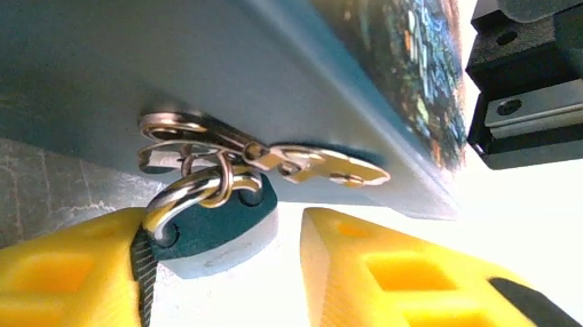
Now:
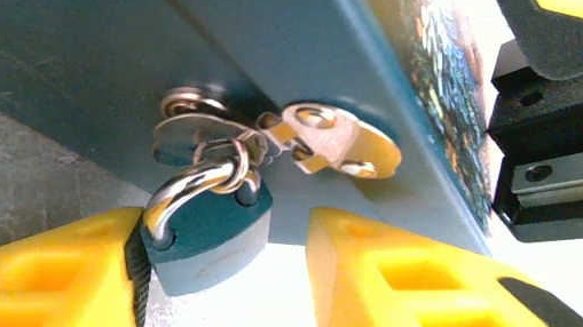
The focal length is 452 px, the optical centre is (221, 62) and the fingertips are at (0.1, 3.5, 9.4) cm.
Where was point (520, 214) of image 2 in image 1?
[492, 145]
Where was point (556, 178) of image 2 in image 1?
[525, 111]
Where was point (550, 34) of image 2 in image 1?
out of view
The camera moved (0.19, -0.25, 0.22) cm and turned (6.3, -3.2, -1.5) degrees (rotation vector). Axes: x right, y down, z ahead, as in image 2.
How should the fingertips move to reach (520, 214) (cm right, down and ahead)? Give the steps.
Same point in image 1: (492, 145)
Lens distortion: too large to triangulate
Depth ≈ 10.6 cm
Right of the camera = (x - centre x) * depth / focal length = (520 - 221) * 10.6 / 452 = 7.0 cm
Down from the camera = (y - centre y) * depth / focal length = (214 - 62) * 10.6 / 452 = 3.6 cm
Offset = (right, down, depth) - fingertips = (7.0, 3.6, 10.6) - (0.1, 3.5, 9.4) = (6.9, 0.1, 1.2) cm
Is that point where the fingertips would close? no
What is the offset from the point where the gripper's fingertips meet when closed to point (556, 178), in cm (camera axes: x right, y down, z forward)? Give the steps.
Same point in image 1: (525, 111)
Lens distortion: too large to triangulate
Depth ≈ 10.1 cm
Right of the camera = (x - centre x) * depth / focal length = (556 - 221) * 10.1 / 452 = 7.5 cm
Down from the camera = (y - centre y) * depth / focal length = (178 - 62) * 10.1 / 452 = 2.6 cm
Offset = (right, down, depth) - fingertips = (7.5, 2.6, 10.1) - (0.1, 3.5, 9.4) = (7.4, -0.9, 0.7) cm
Is that point where the fingertips would close? no
